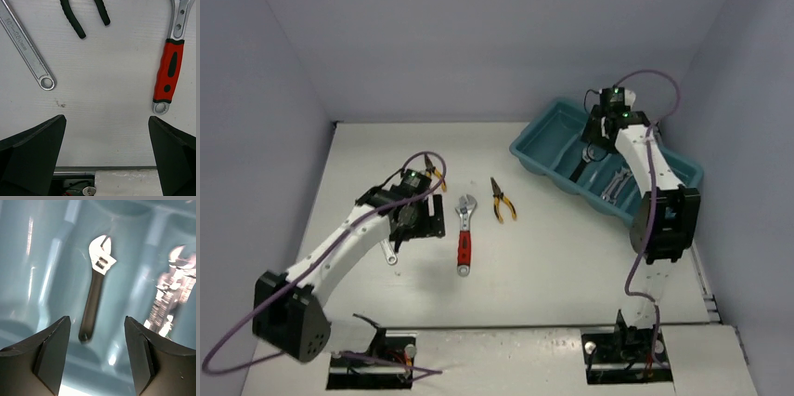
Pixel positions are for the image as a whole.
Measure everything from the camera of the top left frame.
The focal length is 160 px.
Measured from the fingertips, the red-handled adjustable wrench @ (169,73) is 6 inches away.
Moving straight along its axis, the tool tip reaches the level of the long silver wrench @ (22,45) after 5 inches.
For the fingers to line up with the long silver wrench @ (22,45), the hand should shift 5 inches to the left.
